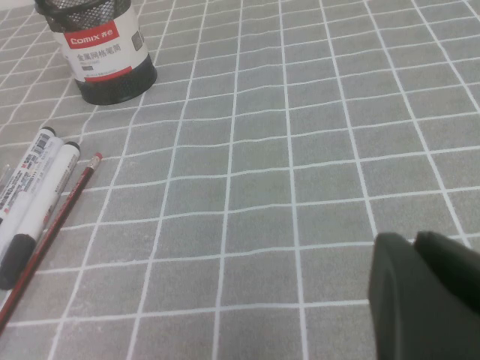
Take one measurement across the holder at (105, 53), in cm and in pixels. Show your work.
Physical span ≈ 7.7 cm
Opposite edges: (64, 56), (139, 29)
Apparent span = √((139 − 64)² + (56 − 29)²) = 80 px
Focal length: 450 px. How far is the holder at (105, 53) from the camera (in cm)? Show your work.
Distance from the camera = focal length × physical span / apparent span = 450 × 7.7 / 80 = 43.3 cm
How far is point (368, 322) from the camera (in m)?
0.241
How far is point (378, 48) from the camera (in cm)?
45.1
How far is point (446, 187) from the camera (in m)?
0.301
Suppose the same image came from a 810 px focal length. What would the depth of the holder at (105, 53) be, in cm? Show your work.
Distance from the camera = focal length × physical span / apparent span = 810 × 7.7 / 80 = 78.0 cm
